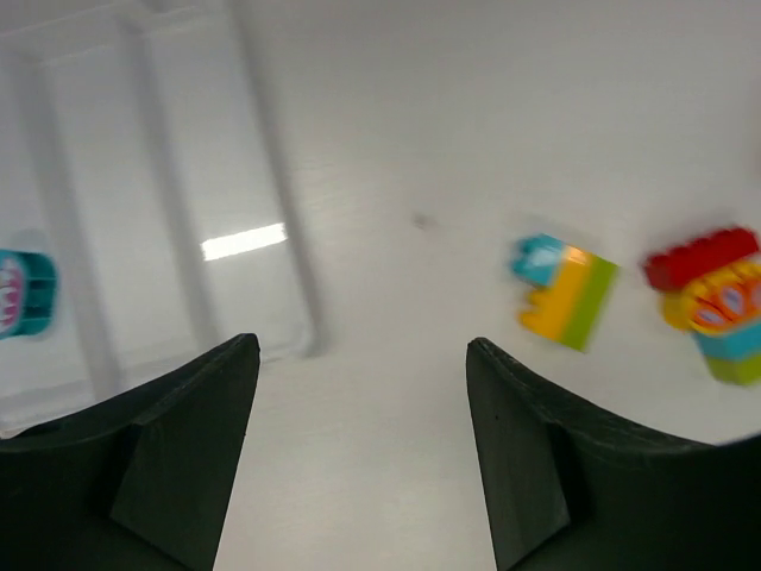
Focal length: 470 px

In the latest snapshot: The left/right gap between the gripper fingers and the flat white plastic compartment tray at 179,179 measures 14.1 centimeters left.
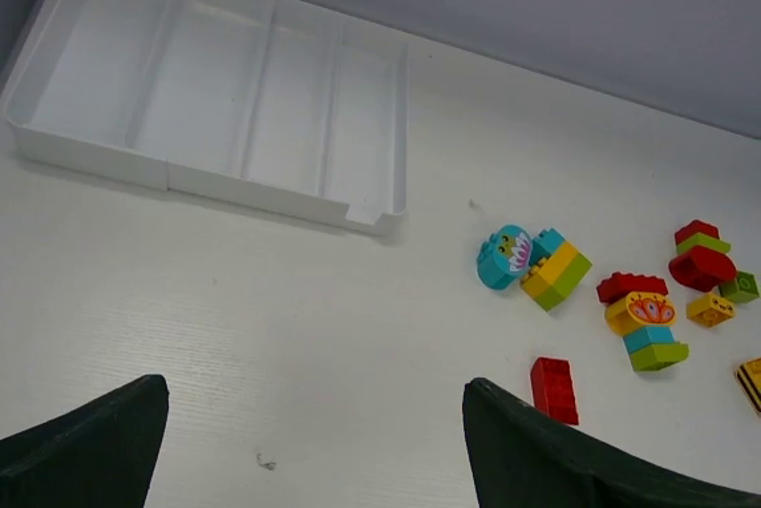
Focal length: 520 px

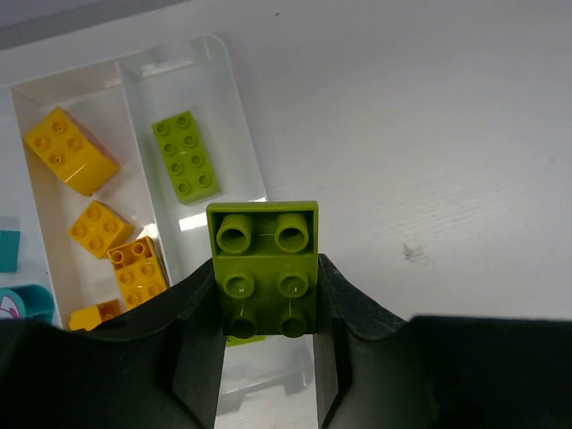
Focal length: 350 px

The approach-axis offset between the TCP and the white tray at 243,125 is 15.2 centimeters.
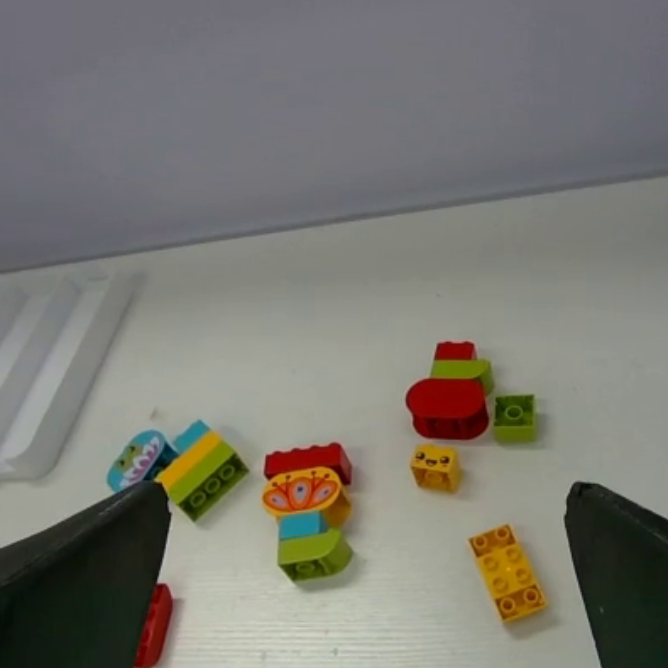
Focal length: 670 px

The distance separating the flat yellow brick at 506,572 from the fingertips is 31.6 centimeters.
